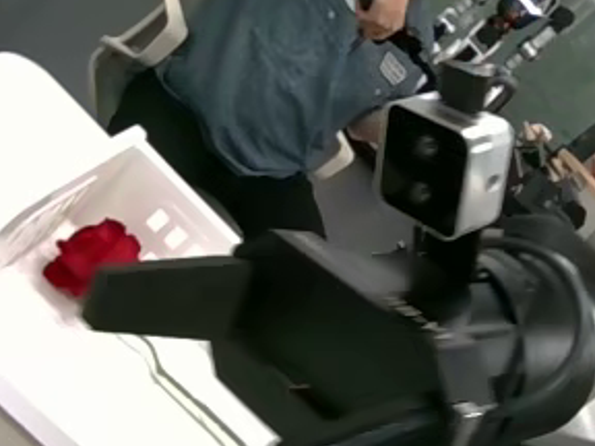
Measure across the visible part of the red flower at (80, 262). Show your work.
Real size ≈ 7.7 cm
Edge pixels: (51, 282), (127, 231)
Size in pixels = sqrt((127 - 51)^2 + (282 - 231)^2) = 92 px
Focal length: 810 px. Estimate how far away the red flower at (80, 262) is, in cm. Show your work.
Depth = focal length * real size / size in pixels = 810 * 7.7 / 92 = 67.8 cm
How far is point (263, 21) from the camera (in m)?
1.365
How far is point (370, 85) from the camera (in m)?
1.403
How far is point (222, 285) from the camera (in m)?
0.303
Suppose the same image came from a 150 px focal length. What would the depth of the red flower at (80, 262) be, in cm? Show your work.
Depth = focal length * real size / size in pixels = 150 * 7.7 / 92 = 12.6 cm
